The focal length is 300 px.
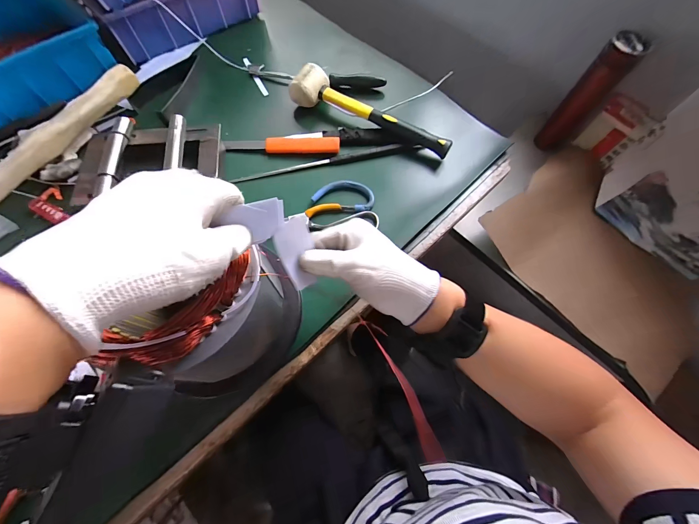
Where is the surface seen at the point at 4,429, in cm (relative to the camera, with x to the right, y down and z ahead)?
(-11.9, 5.8, 10.4)

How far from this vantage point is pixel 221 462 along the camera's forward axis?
0.885 m

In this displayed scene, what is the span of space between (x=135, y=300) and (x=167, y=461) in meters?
0.316

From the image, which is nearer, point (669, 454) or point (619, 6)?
point (669, 454)

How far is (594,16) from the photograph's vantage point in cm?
55.1

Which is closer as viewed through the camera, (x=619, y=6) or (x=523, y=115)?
(x=619, y=6)

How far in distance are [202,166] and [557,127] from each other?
0.756 metres

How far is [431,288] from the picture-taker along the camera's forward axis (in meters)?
0.250

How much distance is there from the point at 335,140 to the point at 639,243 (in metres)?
0.711

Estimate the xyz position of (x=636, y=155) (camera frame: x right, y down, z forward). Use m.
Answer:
(0.558, -0.208, 0.583)

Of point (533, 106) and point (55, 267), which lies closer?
point (55, 267)

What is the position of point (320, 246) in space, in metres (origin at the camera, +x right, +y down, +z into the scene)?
(-0.025, -0.014, 0.265)

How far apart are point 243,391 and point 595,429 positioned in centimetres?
34.3

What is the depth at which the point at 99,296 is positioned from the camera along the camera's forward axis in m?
0.118

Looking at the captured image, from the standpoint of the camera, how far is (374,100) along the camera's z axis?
0.575 metres

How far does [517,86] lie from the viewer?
74.1 centimetres

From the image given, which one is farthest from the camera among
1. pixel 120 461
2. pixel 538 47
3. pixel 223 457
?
pixel 223 457

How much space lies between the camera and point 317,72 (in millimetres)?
502

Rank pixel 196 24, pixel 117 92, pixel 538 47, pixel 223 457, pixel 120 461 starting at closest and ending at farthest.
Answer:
pixel 120 461, pixel 117 92, pixel 196 24, pixel 538 47, pixel 223 457

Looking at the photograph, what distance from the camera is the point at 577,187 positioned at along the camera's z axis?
0.706 meters

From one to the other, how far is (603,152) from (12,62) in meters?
1.109

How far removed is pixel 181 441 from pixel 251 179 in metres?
0.357

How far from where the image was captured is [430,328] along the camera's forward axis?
0.264 m
